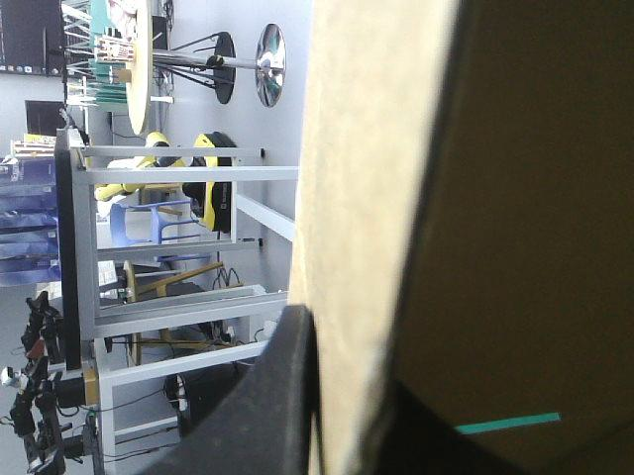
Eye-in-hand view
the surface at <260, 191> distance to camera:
332 centimeters
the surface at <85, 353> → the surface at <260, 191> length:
154 centimeters
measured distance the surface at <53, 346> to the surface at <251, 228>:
174 centimeters
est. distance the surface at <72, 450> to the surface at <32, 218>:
108 centimeters
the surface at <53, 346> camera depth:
202 centimeters
